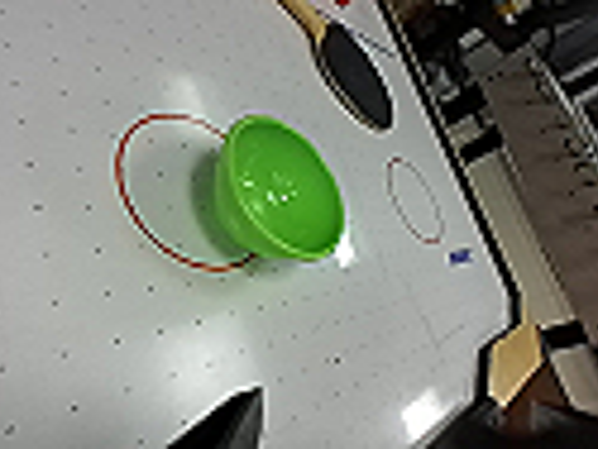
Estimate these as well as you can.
Input: The surface at (432,394) or the surface at (117,327), which one's closer?
Output: The surface at (117,327)
Input: Work out how far the surface at (399,145) is from the camera's viewpoint. A rough figure will do.
Output: Around 60 cm
Input: Am I right that the surface at (375,164) is closer to the camera than the surface at (365,427), or not?
Output: No
Input: I want to know how far the surface at (399,145) is from the surface at (432,394). A rough figure will do.
Output: Around 33 cm
Input: Figure out whether the surface at (198,117) or the surface at (519,303) is nearer the camera.
Output: The surface at (198,117)
Input: distance the surface at (519,303) and the surface at (117,327)
A rough figure will do.
Output: Around 62 cm
